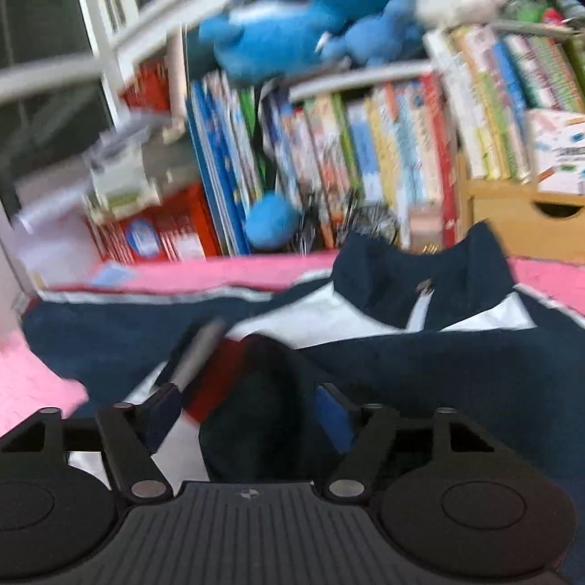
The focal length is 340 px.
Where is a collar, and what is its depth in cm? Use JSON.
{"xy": [383, 279], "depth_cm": 31.5}
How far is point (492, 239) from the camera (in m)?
0.24
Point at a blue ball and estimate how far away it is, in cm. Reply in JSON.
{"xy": [273, 220], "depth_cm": 43.4}
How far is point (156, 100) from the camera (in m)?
0.46
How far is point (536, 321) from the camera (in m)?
0.19
